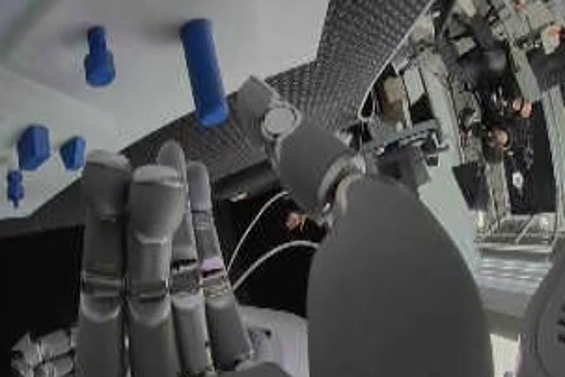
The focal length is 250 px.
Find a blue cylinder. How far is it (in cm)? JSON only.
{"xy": [198, 40], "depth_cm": 10.8}
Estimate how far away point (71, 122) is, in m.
0.14
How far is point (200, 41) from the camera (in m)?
0.11
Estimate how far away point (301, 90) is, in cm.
28.0
